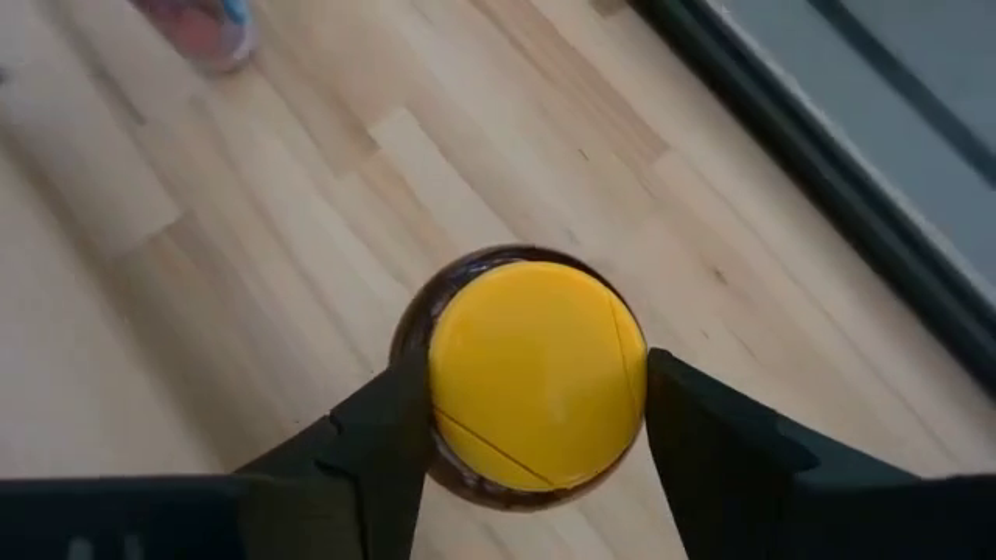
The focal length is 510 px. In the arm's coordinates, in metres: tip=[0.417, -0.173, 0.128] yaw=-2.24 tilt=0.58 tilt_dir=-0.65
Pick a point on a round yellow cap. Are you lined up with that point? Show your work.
Round yellow cap: at (537, 381)
Spot straight below the gripper: (543, 372)
Gap right in the image ≈ -0.002 m
Gap up in the image ≈ -0.002 m
Image right, in the arm's axes = (cos(yaw), sin(yaw)) = (cos(-2.24), sin(-2.24)) = (-0.620, -0.784)
Image up, in the arm's axes = (-sin(yaw), cos(yaw)) = (0.784, -0.620)
Move = gap right · image right + gap up · image up = -0.002 · (-0.620, -0.784) + (-0.002) · (0.784, -0.620) = (0.000, 0.003) m
New position = tip + move = (0.417, -0.173) + (0.000, 0.003) = (0.417, -0.170) m
Distance to move = √(0.000² + 0.003²) = 0.003 m
Lined up (within 0.02 m)? 0.003 < 0.02, so yes
